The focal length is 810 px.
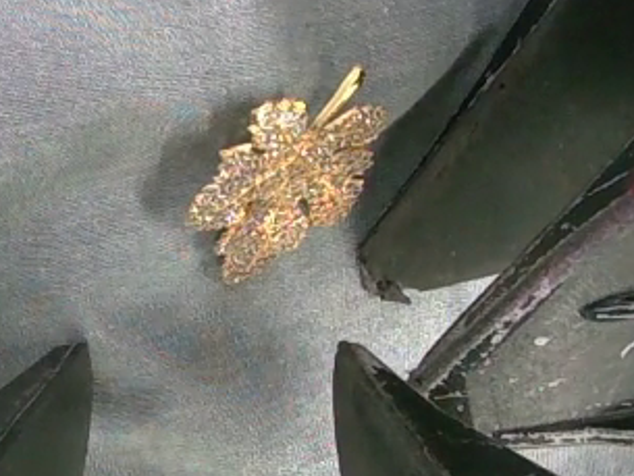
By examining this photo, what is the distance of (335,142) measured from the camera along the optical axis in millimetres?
157

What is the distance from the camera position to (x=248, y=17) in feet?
0.491

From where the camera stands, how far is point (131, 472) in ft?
0.501

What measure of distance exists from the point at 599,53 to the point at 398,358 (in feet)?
0.238

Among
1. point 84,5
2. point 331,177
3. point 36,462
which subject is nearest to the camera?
point 36,462

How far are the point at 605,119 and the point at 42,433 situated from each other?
112 mm

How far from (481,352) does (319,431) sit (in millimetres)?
61

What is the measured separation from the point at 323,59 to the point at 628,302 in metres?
0.073

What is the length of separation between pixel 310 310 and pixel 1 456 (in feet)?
0.281

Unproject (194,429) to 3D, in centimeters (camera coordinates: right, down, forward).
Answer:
(-2.4, 3.8, 15.8)

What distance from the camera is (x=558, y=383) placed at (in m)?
0.124

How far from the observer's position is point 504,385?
0.124m

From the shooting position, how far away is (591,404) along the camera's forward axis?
12.6 centimetres

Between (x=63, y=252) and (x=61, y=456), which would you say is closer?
(x=61, y=456)

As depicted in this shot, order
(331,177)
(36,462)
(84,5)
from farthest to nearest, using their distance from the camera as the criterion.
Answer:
(331,177) → (84,5) → (36,462)

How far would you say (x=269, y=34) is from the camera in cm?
15.2

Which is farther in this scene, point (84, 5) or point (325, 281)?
point (325, 281)

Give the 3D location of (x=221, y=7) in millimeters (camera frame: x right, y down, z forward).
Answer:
(-17, -42, 147)

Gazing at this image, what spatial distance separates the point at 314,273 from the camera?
16.5cm

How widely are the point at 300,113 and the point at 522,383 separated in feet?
0.204

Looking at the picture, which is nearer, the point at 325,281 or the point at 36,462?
the point at 36,462

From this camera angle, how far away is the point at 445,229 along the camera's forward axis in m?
0.164

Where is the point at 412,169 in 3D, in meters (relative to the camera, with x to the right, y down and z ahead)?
(0.019, -0.014, 0.173)
